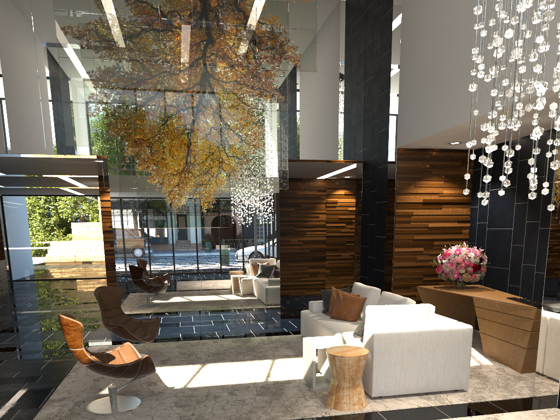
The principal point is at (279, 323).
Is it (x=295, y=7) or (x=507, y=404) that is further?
(x=295, y=7)

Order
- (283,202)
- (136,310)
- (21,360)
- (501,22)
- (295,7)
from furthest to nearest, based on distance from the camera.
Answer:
(283,202) → (136,310) → (295,7) → (21,360) → (501,22)

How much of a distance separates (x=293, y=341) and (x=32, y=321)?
16.8 ft

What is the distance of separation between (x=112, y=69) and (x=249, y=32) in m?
2.01

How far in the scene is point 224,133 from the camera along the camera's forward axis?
22.9ft

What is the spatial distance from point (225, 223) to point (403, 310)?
358cm

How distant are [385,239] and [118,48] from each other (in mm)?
4758

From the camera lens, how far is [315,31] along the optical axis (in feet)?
22.8

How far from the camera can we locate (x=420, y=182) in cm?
726

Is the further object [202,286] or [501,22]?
[202,286]

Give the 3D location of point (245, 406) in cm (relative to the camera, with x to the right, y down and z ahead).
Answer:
(-32, 77, 438)

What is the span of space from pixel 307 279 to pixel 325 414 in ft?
25.2

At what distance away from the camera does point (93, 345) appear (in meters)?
6.80

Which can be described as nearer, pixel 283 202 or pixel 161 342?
pixel 161 342

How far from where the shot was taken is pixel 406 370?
14.8 ft

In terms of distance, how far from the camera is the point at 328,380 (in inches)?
197

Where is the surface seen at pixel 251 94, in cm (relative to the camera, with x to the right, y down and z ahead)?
(-41, -336, 694)

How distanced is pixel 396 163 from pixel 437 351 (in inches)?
148

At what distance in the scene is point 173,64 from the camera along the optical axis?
6653mm

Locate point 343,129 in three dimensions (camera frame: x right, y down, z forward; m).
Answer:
(1.10, -3.37, 8.23)

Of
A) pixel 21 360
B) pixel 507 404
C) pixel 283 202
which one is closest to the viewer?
pixel 507 404

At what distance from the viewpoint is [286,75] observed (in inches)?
275

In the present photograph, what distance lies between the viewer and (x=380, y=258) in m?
7.88
